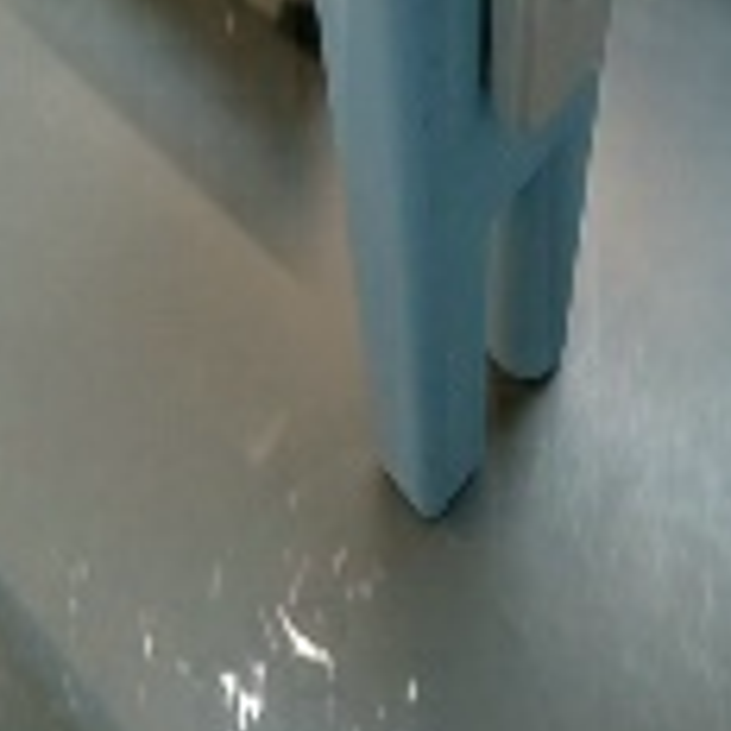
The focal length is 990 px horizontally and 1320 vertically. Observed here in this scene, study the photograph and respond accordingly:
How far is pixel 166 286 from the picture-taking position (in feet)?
0.850

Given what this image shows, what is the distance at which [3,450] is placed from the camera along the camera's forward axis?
24.8cm

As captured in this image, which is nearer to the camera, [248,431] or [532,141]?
[532,141]

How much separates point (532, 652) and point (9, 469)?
0.128m

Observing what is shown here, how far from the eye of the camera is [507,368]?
23.7 centimetres

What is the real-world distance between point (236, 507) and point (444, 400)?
0.066 meters

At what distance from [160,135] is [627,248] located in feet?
0.427

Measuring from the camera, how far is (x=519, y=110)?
13.5 cm

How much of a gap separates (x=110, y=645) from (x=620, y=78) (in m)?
0.172

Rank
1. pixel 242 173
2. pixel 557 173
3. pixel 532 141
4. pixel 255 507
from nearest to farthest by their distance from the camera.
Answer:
pixel 532 141
pixel 557 173
pixel 255 507
pixel 242 173

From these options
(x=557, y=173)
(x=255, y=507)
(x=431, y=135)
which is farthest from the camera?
(x=255, y=507)

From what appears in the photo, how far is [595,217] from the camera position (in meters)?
0.255

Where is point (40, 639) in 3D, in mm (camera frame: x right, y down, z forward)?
(-72, 45, 231)

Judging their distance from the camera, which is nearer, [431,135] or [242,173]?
[431,135]

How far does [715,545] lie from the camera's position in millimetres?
224

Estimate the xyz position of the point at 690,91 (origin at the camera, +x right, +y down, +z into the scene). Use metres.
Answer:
(0.091, -0.057, 0.266)

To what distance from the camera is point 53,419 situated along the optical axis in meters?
0.250

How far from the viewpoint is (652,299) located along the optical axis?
246 mm

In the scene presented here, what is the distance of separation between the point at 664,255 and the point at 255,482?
0.112 m

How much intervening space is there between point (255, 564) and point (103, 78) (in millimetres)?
120

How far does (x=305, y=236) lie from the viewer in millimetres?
261

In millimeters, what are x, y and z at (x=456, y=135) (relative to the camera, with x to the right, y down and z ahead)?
(13, -25, 143)

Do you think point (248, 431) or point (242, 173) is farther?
point (242, 173)
